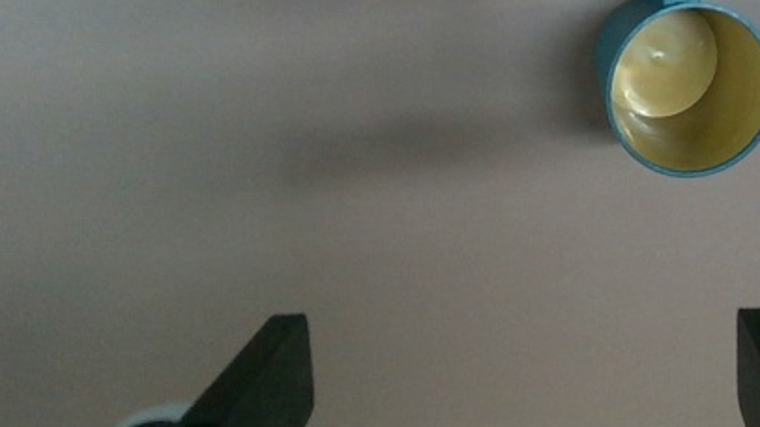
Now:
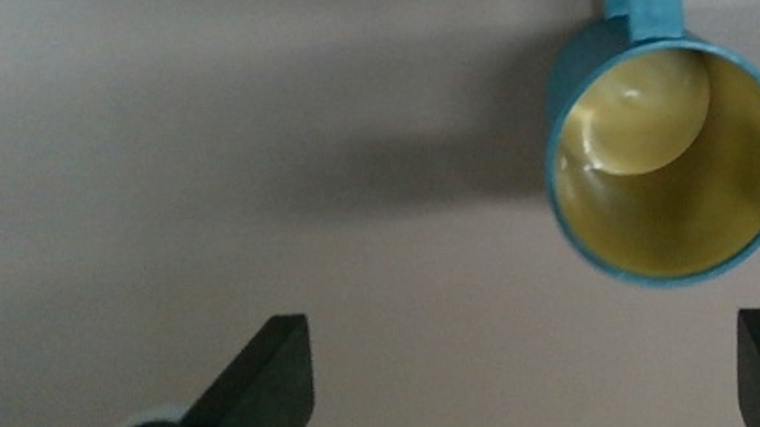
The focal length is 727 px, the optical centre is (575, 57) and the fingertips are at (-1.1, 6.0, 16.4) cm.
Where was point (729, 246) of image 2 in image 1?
[732, 151]
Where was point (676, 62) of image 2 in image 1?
[692, 30]
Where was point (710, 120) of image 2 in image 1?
[718, 73]
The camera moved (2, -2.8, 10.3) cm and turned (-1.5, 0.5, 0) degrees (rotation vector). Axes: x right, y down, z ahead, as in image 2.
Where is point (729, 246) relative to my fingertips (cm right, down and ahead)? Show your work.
Match in image 1: (732, 151)
Lens distortion: small
With the camera's turn undone = (732, 151) rotated by (1.5, -0.5, 0) degrees = (725, 132)
Shift in y = 132 − 246 = -114 px
Pixels from centre = 132 − 57 = 75 px
Depth = (focal length × move down − pixels from centre × move ahead) / shift = (727 × (-2.8) − 75 × 10.3) / (-114) = (-2035.6 − 772.5) / (-114) = -2808.1 / (-114) = 24.6 cm
Right of the camera = (x − centre x) × depth / focal length = (729 − 575) × 24.6 / 727 = 5.2 cm
Down from the camera = (y − centre y) × depth / focal length = (246 − 57) × 24.6 / 727 = 6.4 cm
From the fingertips = (right, down, depth) − fingertips = (5.2, 6.4, 24.6) − (-1.1, 6.0, 16.4) = (6.3, 0.4, 8.2) cm
Between the fingers? no
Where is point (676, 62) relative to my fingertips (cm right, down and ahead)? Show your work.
Match in image 1: (692, 30)
Lens distortion: small
With the camera's turn undone = (692, 30) rotated by (1.5, -0.5, 0) degrees = (686, 11)
Shift in y = 11 − 62 = -51 px
Pixels from centre = 11 − 57 = -46 px
Depth = (focal length × move down − pixels from centre × move ahead) / shift = (727 × (-2.8) − (-46) × 10.3) / (-51) = (-2035.6 − (-473.8)) / (-51) = -1561.8 / (-51) = 30.6 cm
Right of the camera = (x − centre x) × depth / focal length = (676 − 575) × 30.6 / 727 = 4.3 cm
Down from the camera = (y − centre y) × depth / focal length = (62 − 57) × 30.6 / 727 = 0.2 cm
From the fingertips = (right, down, depth) − fingertips = (4.3, 0.2, 30.6) − (-1.1, 6.0, 16.4) = (5.4, -5.8, 14.2) cm
Between the fingers? no
